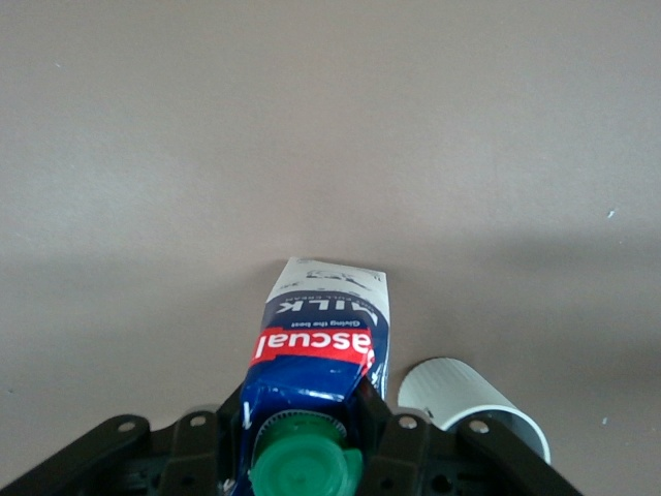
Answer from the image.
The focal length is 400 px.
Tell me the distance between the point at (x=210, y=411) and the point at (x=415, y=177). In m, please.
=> 0.26
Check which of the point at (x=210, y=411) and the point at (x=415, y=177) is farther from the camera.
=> point at (x=415, y=177)
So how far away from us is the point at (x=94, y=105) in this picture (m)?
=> 0.32
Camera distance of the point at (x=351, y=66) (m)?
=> 0.32
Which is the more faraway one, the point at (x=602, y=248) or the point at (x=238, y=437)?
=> point at (x=602, y=248)
